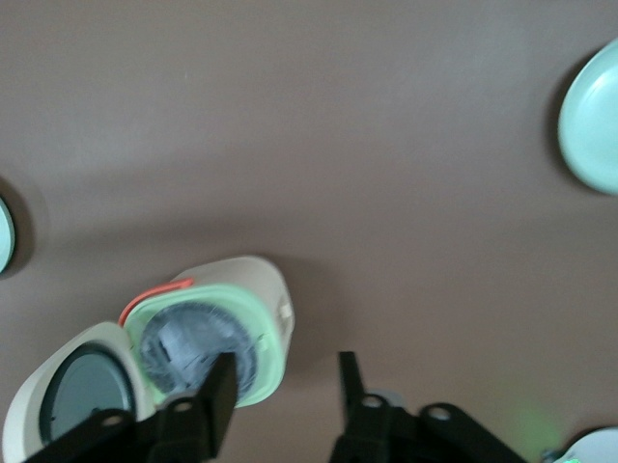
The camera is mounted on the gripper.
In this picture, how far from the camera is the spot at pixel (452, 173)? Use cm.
~52.3 cm

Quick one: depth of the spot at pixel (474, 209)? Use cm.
~53.2 cm

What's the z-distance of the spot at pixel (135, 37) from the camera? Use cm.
~51.6 cm

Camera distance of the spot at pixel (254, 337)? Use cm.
~42.7 cm

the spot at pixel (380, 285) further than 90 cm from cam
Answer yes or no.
no

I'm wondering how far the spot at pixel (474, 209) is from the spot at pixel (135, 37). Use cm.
~53.7 cm

